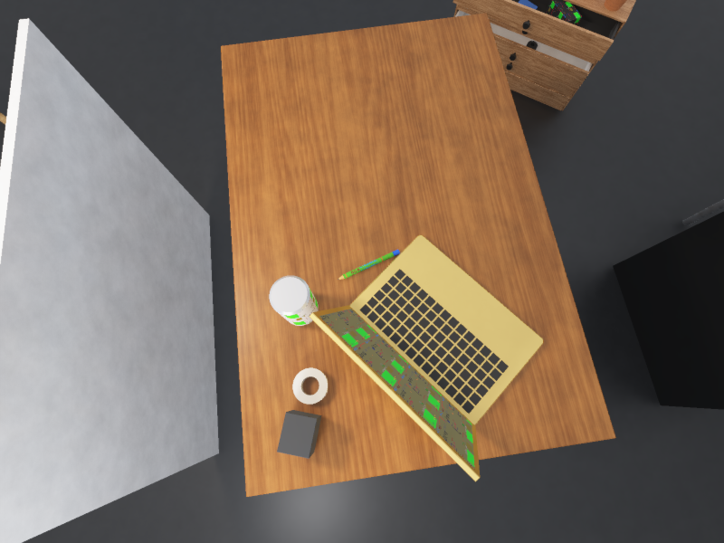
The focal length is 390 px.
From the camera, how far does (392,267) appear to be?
0.759m

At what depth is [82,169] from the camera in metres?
0.918

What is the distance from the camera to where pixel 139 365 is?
3.404ft

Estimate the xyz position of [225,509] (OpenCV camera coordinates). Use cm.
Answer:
(-49.1, 86.0, 142.4)

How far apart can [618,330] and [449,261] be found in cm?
122.3

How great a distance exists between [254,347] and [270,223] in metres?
0.246

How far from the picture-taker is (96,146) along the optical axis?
98.5 cm

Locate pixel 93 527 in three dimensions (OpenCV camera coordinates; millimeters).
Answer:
(-961, 915, 1413)

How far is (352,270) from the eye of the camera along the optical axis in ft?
2.507

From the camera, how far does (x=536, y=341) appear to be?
2.351 feet

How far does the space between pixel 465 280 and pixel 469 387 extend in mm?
197

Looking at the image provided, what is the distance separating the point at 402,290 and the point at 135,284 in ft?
2.508

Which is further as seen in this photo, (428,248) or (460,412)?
(428,248)

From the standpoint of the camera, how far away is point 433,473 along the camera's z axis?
1450 millimetres

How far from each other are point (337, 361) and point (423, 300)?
0.197 metres

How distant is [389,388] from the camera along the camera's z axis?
1.738ft

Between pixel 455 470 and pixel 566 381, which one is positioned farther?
pixel 455 470

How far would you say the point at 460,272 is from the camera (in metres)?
0.755

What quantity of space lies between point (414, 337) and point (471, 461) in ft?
0.796

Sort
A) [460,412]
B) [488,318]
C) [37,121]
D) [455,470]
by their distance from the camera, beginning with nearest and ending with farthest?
[460,412], [488,318], [37,121], [455,470]

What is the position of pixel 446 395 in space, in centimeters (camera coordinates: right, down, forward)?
(14.8, 21.8, 69.2)

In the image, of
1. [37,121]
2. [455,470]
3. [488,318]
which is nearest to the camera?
[488,318]

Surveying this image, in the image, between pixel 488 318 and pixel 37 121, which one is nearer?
pixel 488 318
